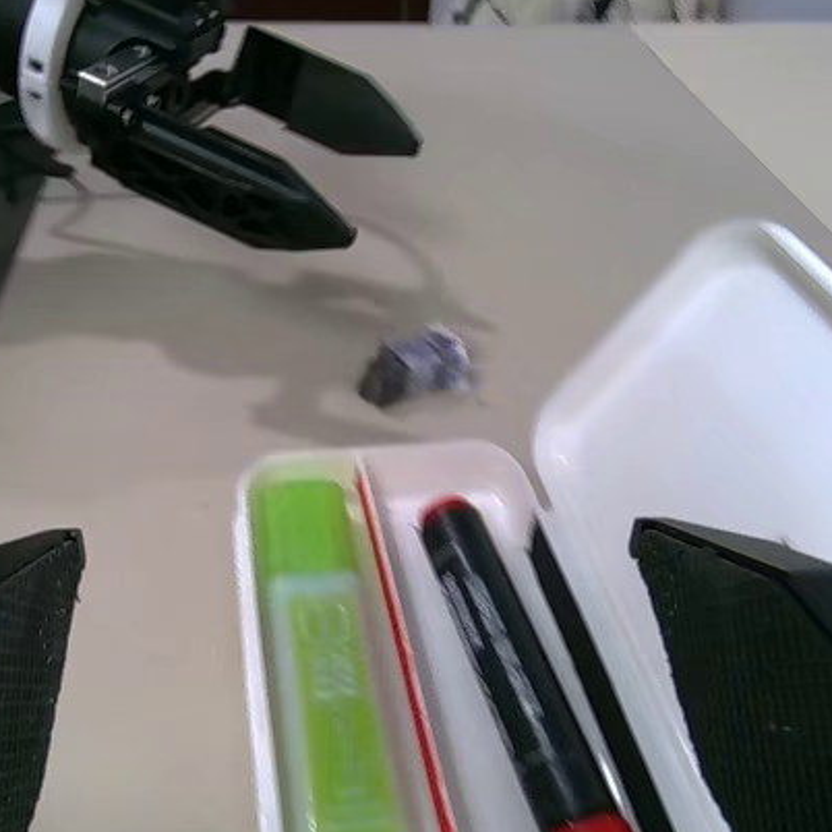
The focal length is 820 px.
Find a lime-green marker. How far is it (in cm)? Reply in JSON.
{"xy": [346, 818], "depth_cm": 17.5}
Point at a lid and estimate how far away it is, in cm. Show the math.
Pixel: (301, 514)
Edge pixels: (255, 530), (348, 523)
Span in pixels = √((348 - 255)² + (530 - 523)²) = 93 px
Physical span ≈ 2.6 cm
Distance from the camera = focal length × physical span / span in pixels = 820 × 2.6 / 93 = 22.9 cm
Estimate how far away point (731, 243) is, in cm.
19.7
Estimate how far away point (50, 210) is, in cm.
37.6
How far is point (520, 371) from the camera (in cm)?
30.1
